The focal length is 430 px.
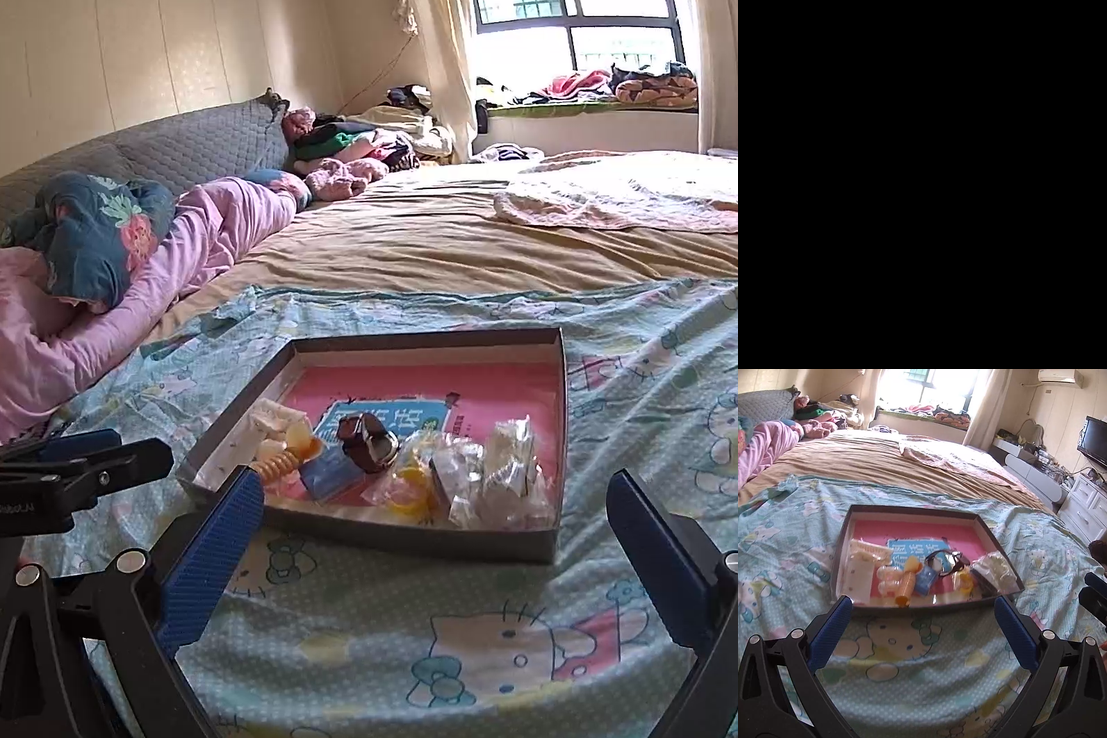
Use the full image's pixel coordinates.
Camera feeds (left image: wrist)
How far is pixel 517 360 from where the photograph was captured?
1.306ft

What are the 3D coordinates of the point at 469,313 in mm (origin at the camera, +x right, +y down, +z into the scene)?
(126, -71, 524)

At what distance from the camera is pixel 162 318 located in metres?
0.892

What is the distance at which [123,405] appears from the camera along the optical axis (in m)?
0.550

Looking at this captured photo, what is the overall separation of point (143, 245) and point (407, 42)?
256.3cm

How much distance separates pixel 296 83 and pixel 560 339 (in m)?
2.786

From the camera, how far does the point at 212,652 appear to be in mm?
218

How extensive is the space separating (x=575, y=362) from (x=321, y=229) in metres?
0.996

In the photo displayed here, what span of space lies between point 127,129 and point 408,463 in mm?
1945

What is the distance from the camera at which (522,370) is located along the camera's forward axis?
38.8cm

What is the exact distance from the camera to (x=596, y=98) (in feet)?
6.759

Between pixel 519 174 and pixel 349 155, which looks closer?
pixel 519 174

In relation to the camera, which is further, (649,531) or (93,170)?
(93,170)

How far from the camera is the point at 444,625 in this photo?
0.209 metres

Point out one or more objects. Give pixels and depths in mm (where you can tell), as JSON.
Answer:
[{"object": "orange ribbed hair clip", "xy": [279, 469], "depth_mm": 312}, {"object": "shallow dark box", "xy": [412, 534], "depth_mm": 239}, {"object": "brown watch", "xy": [370, 443]}, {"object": "blue floral pillow", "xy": [91, 231], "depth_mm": 609}]

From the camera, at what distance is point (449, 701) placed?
167 mm

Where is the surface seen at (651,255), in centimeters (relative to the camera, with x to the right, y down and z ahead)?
(41.5, -17.0, 51.7)

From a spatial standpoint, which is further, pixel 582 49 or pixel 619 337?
pixel 582 49
